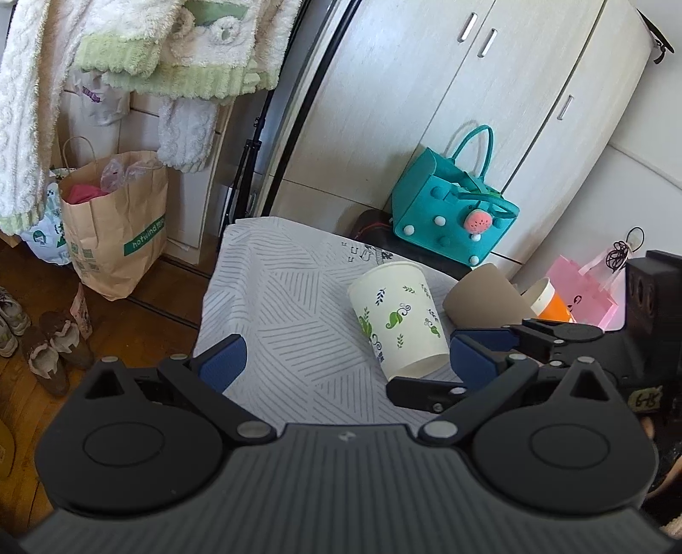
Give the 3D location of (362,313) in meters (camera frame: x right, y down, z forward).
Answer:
(0.014, 0.038, 0.245)

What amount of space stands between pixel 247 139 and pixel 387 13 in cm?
64.0

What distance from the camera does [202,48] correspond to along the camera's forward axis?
35.0cm

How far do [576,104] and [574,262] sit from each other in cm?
54.7

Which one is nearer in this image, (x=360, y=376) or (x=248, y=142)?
(x=360, y=376)

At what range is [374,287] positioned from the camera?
0.794 ft

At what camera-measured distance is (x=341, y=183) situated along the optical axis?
86.8 centimetres

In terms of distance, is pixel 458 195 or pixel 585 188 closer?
pixel 458 195

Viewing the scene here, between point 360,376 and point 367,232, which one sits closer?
point 360,376

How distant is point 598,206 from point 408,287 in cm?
112.9

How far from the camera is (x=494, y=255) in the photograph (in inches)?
44.33

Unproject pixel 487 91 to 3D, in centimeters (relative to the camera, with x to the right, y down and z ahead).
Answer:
(39.7, -47.5, 72.3)

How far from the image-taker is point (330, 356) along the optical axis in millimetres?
233

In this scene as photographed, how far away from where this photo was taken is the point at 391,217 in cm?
87.7

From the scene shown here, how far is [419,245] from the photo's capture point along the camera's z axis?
0.803m

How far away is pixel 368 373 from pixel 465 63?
807 mm

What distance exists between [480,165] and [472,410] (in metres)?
0.929

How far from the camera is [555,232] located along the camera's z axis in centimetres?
106.9

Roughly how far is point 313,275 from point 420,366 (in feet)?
0.433

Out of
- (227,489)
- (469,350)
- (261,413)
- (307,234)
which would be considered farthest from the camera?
(307,234)

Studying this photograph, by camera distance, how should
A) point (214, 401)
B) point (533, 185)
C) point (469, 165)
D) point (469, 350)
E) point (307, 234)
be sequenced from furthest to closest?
1. point (533, 185)
2. point (469, 165)
3. point (307, 234)
4. point (469, 350)
5. point (214, 401)

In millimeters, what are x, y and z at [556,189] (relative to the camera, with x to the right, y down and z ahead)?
(772, -268, 951)

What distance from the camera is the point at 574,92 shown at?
0.711m
